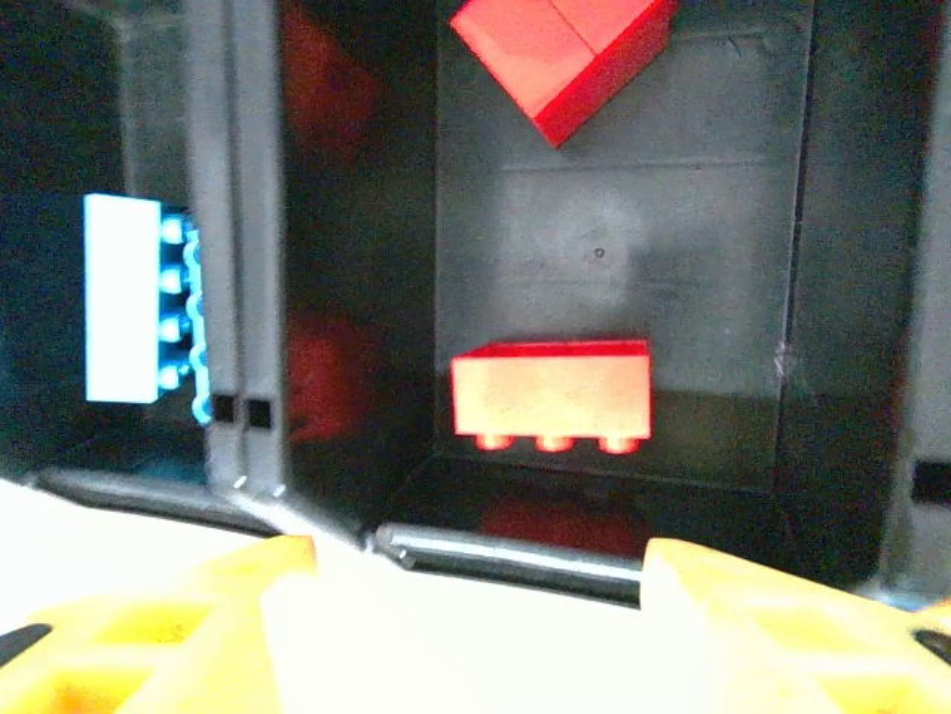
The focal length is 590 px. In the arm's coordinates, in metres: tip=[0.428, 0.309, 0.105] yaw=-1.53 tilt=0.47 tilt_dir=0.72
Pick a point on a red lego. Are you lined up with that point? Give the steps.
Red lego: at (562, 55)
Going straight down, the gripper lands at: (565, 441)
Gap right in the picture ≈ 0.004 m
Gap up in the picture ≈ 0.096 m
Picture right, in the arm's axes = (cos(yaw), sin(yaw)) = (cos(-1.53), sin(-1.53)) = (0.041, -0.999)
Picture up, in the arm's axes = (-sin(yaw), cos(yaw)) = (0.999, 0.041)
Move = gap right * picture right + gap up * picture up = 0.004 * (0.041, -0.999) + 0.096 * (0.999, 0.041) = (0.096, 0.000) m
New position = tip + move = (0.428, 0.309) + (0.096, 0.000) = (0.524, 0.309) m
Distance to move = sqrt(0.096^2 + 0.000^2) = 0.096 m
Lined up (within 0.02 m)? 0.096 >= 0.02, so no
